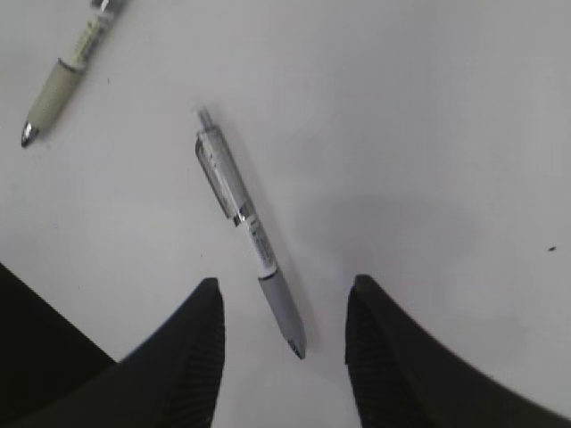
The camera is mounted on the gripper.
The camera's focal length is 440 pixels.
sensor-to-cream pen at (x=67, y=77) distance (inches): 9
distance camera to the grey pen at (x=241, y=206) (inches): 9
distant one of pixel (x=277, y=14), pixel (x=39, y=151): pixel (x=39, y=151)
